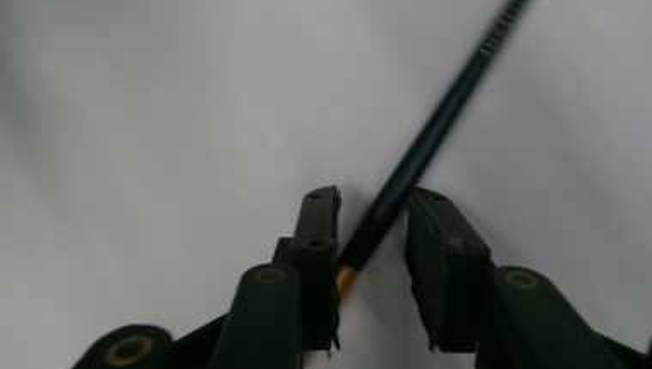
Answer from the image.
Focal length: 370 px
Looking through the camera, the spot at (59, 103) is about 5.3 inches away.
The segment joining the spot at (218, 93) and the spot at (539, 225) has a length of 4.3 inches.
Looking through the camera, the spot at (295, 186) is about 4.7 inches away.
